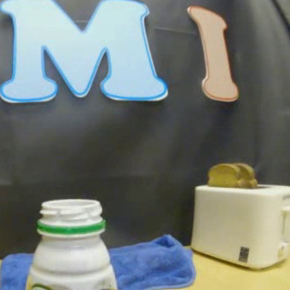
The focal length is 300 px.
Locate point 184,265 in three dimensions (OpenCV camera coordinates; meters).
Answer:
(0.083, 0.227, 0.478)

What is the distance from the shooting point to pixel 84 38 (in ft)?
2.00

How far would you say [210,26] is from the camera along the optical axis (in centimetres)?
79.3

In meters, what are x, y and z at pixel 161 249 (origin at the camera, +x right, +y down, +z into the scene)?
(0.038, 0.198, 0.491)

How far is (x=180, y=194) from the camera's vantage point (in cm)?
67.0

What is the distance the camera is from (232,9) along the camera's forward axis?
0.86 m

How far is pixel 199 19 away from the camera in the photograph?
779 millimetres

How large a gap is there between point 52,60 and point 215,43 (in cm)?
46.7

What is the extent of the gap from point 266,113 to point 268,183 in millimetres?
222

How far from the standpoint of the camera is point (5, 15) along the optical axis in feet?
1.78

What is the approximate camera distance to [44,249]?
0.436 ft

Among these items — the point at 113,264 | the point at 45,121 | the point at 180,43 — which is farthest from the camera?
the point at 180,43

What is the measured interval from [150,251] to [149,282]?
0.219 feet

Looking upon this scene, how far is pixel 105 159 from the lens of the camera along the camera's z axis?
59.7cm

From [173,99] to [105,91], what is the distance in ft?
0.55

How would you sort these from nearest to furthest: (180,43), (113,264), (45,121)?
(113,264) < (45,121) < (180,43)

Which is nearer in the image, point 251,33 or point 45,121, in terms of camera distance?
point 45,121

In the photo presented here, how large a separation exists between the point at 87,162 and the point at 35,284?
0.46 metres

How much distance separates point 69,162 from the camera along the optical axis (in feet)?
1.85

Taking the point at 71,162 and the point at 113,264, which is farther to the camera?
the point at 71,162

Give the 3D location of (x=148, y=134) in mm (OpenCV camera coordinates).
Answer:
(9, -25, 647)

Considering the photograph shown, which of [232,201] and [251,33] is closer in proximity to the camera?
[232,201]

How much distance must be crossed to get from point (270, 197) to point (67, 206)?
0.48 metres
